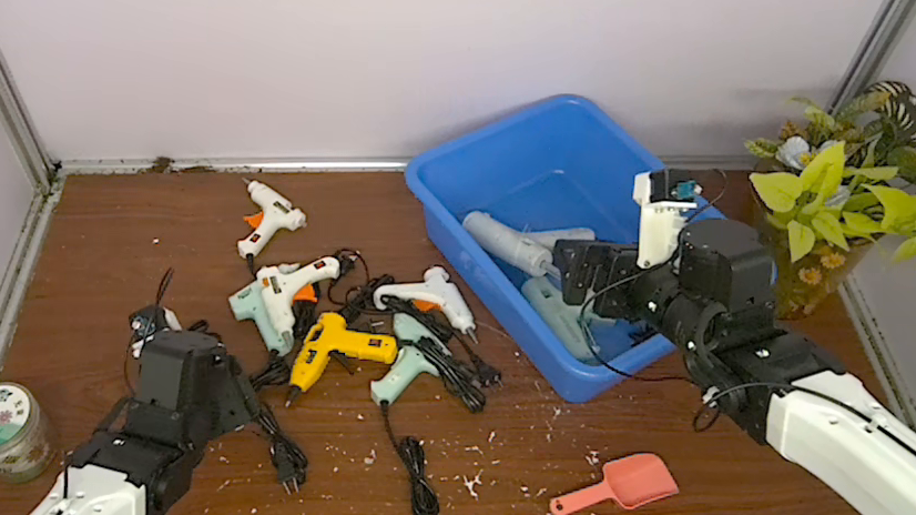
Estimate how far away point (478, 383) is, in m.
0.991
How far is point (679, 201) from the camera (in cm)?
73.2
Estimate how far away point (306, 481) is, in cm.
91.6
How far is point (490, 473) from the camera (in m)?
0.929
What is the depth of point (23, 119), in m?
1.184
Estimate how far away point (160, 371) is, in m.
0.673
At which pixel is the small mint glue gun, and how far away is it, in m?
(413, 361), 0.995 m
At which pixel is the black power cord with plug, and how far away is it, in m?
(425, 502), 0.897 m
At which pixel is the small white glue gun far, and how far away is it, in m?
(276, 212), 1.173 m
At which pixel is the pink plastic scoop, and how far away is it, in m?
(643, 477), 0.912 m
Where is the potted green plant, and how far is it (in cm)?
(822, 183), 87.2 cm
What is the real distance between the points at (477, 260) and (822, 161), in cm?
39.2
